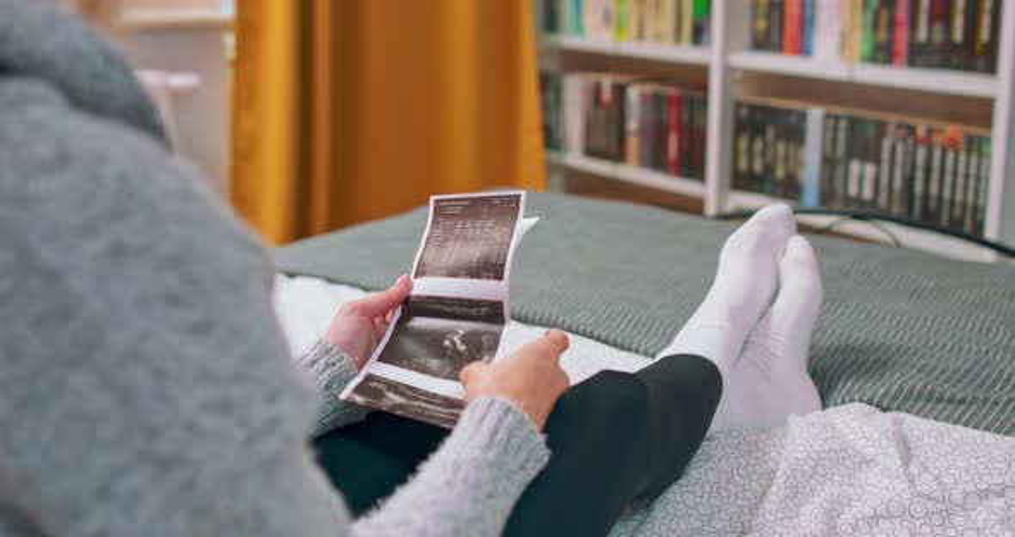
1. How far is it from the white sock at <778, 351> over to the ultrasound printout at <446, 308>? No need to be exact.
0.4 m
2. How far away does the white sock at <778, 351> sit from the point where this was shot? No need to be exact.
2.0 m
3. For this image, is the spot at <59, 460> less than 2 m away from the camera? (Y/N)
Y
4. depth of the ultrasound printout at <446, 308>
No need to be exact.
1.8 m
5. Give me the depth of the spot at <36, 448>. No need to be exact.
1.3 m
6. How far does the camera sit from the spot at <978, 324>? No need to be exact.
2.1 m
